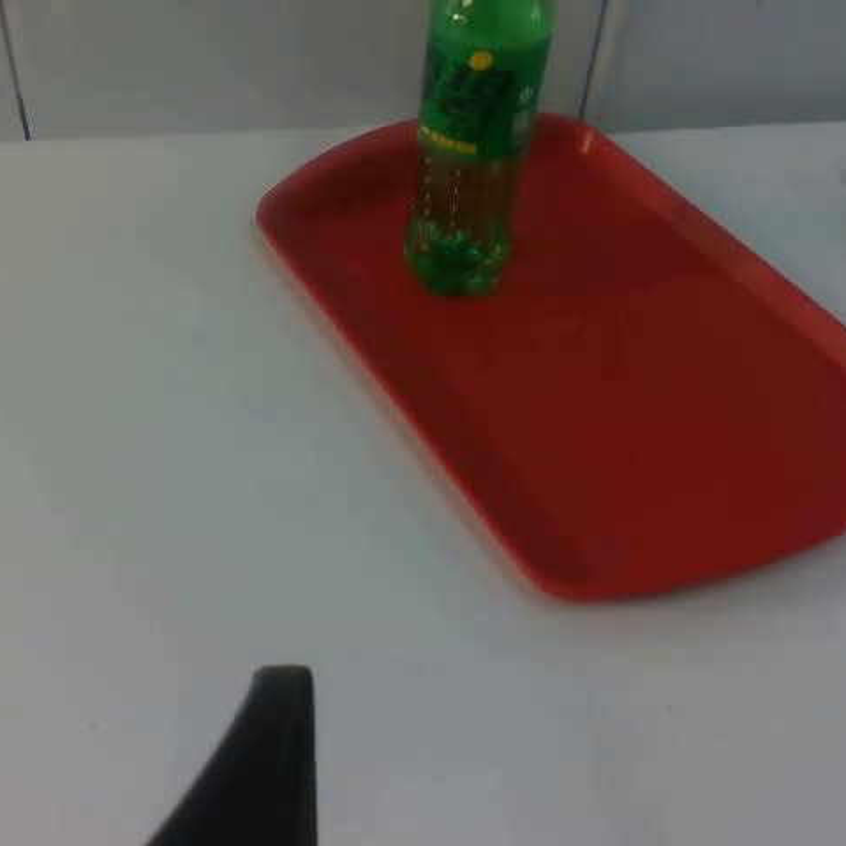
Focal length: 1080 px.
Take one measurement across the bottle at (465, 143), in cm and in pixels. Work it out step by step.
True span: about 5.8 cm
Opposite edges: (418, 138), (526, 150)
Apparent span = sqrt((526 - 418)^2 + (150 - 138)^2) = 109 px
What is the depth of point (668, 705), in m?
0.455
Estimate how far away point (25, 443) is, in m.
0.551
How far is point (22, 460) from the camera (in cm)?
54.2
